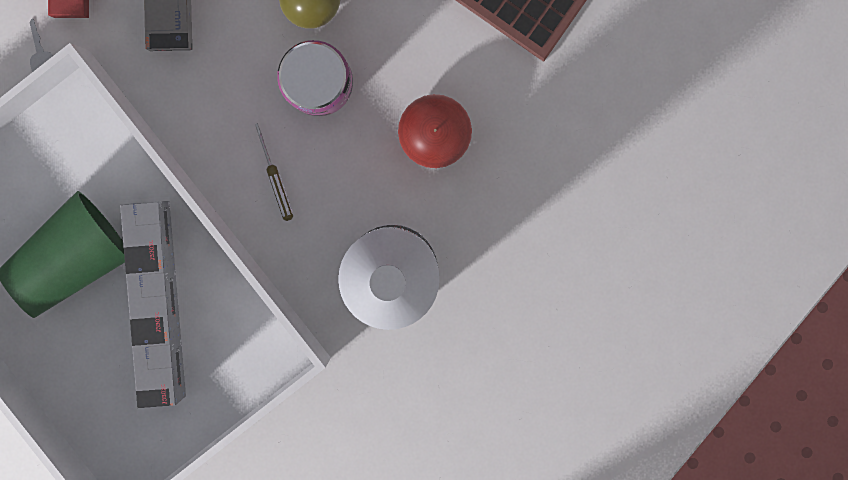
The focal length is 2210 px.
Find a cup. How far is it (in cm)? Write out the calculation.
Pixel: (62, 257)
Endpoints: (36, 231), (83, 286)
Apparent size = √((83 − 36)² + (286 − 231)²) = 72 px
Actual size ≈ 6.8 cm
Depth = focal length × actual size / apparent size = 2210 × 6.8 / 72 = 208.7 cm
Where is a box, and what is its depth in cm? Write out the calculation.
Pixel: (153, 303)
Endpoints: (144, 203), (161, 405)
Apparent size = √((161 − 144)² + (405 − 203)²) = 203 px
Actual size ≈ 19.0 cm
Depth = focal length × actual size / apparent size = 2210 × 19.0 / 203 = 206.8 cm
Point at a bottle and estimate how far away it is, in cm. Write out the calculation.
Pixel: (389, 277)
Endpoints: (343, 300), (434, 255)
Apparent size = √((434 − 343)² + (300 − 255)²) = 102 px
Actual size ≈ 8.8 cm
Depth = focal length × actual size / apparent size = 2210 × 8.8 / 102 = 190.7 cm
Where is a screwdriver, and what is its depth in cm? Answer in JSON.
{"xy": [276, 184], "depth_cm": 214.3}
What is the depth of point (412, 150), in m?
2.10
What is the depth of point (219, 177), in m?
2.15
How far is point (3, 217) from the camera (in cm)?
215.2
